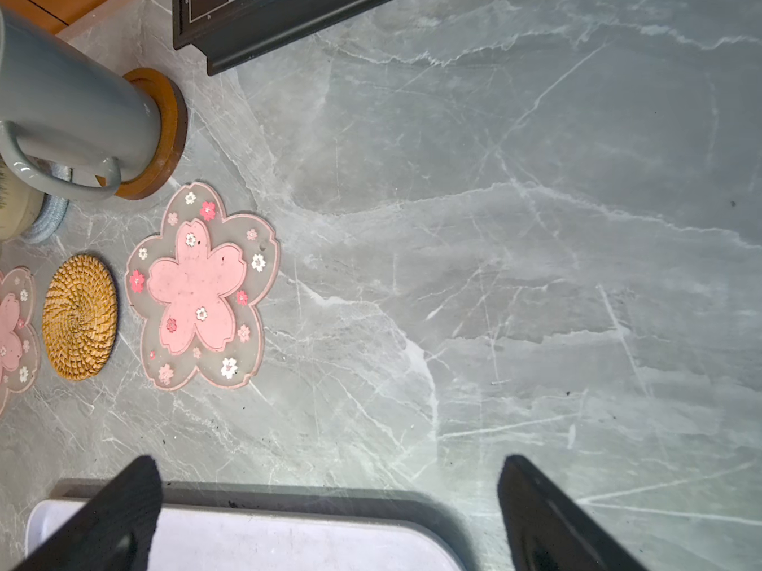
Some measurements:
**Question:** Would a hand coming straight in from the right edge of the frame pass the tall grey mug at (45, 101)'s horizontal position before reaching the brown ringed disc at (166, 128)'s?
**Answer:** No.

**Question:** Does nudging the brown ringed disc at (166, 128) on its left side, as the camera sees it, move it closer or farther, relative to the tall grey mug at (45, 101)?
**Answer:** Farther.

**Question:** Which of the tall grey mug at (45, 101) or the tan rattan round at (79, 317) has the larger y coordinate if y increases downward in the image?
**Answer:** The tan rattan round.

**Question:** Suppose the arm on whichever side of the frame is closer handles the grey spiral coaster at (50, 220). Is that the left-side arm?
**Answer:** Yes.

